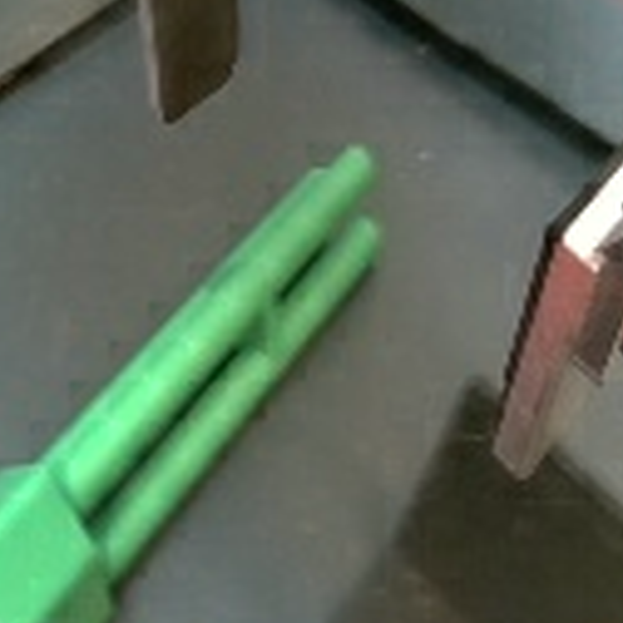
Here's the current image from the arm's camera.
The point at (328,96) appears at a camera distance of 12.2 inches.
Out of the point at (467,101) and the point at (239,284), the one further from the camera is the point at (467,101).
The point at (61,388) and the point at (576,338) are 6.8 inches apart.
